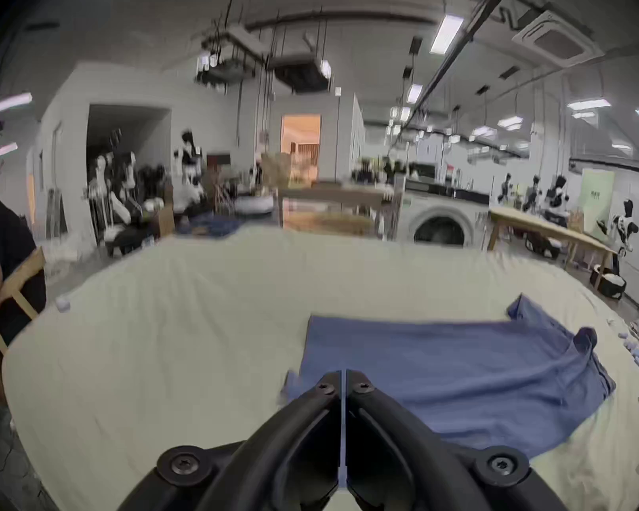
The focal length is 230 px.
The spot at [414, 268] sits 65.6 cm from the camera.
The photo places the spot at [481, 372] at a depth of 26.7 cm.
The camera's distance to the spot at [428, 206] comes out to 123.3 cm.
